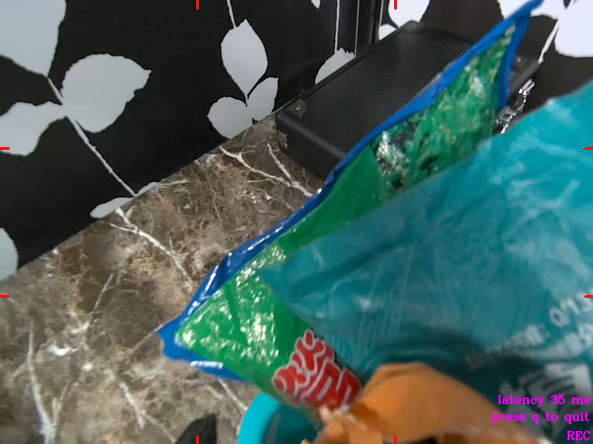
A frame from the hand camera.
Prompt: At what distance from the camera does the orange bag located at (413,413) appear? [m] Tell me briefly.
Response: Maybe 0.066m.

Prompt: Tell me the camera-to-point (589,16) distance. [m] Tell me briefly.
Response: Approximately 0.387m.

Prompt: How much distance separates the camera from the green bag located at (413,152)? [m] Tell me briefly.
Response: Depth: 0.121m.

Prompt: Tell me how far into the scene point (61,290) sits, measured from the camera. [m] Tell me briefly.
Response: I'd estimate 0.351m.

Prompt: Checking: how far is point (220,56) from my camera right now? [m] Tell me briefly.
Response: I'd estimate 0.463m.

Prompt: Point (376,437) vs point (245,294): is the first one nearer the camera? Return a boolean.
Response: True

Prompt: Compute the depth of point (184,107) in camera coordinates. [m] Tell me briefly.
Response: I'd say 0.465m.

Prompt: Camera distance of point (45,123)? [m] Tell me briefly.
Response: Roughly 0.368m from the viewpoint.

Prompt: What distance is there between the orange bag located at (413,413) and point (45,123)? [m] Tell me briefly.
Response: Around 0.452m, point to point.

